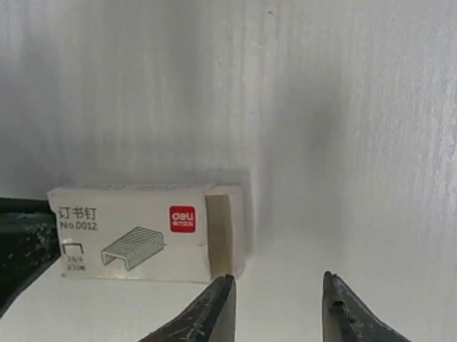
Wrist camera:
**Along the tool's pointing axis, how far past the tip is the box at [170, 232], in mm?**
The box at [170, 232]: 21 mm.

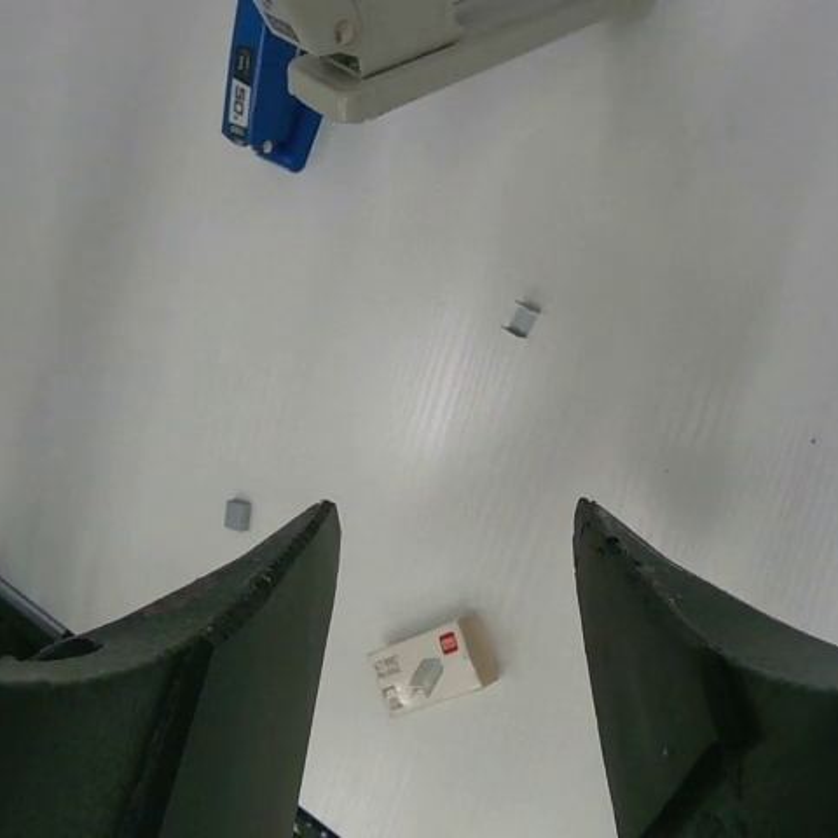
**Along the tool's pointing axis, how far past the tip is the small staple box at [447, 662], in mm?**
The small staple box at [447, 662]: 30 mm.

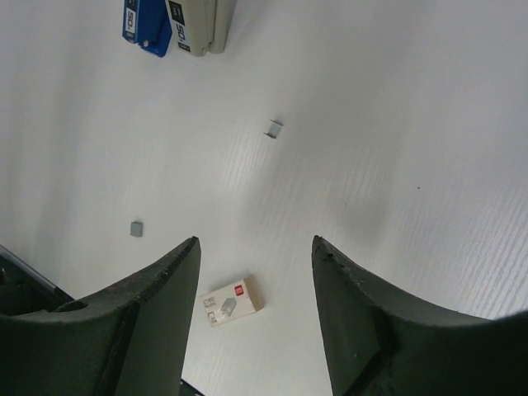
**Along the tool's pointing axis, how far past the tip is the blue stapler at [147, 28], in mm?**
The blue stapler at [147, 28]: 240 mm.

